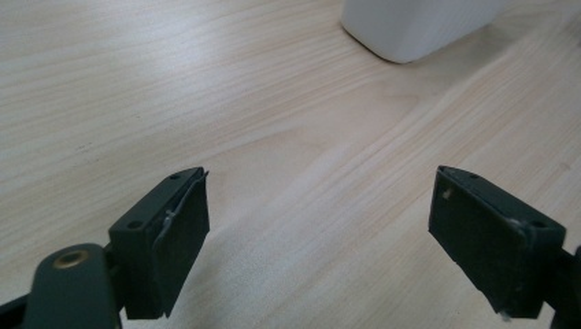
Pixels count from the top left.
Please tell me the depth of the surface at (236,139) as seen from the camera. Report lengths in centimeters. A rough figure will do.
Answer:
The surface at (236,139) sits about 15 cm away.
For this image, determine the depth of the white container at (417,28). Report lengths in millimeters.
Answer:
The white container at (417,28) sits about 182 mm away.
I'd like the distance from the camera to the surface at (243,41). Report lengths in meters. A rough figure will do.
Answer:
It's 0.20 m away.
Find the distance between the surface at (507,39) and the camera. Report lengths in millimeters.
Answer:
About 252 mm.
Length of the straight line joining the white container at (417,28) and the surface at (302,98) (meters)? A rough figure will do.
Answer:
Somewhere around 0.08 m.
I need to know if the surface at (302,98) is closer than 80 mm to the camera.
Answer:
No
